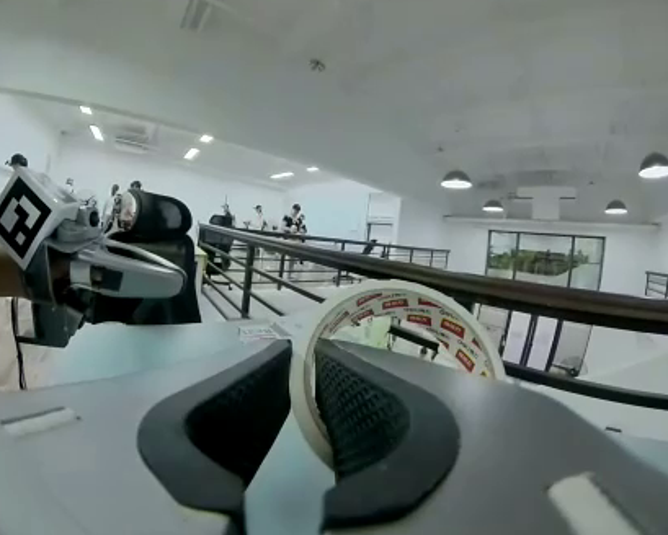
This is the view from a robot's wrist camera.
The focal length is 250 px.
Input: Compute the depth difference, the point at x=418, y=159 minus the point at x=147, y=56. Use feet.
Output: 11.8
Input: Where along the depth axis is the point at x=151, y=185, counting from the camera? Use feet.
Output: 17.0
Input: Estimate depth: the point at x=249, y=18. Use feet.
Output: 5.9
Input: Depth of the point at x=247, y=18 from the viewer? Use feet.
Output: 6.0
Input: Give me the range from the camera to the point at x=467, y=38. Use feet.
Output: 6.7
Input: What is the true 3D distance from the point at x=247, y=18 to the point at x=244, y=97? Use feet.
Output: 3.5
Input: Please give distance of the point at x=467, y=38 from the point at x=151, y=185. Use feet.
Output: 24.0
